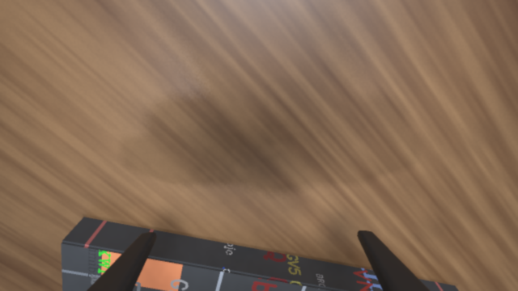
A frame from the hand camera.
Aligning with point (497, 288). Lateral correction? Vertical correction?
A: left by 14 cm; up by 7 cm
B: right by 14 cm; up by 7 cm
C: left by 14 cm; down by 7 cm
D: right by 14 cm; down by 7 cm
D
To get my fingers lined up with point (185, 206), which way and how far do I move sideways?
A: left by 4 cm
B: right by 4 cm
A
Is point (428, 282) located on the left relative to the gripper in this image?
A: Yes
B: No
B
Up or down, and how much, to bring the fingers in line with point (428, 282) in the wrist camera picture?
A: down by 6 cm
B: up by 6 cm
A
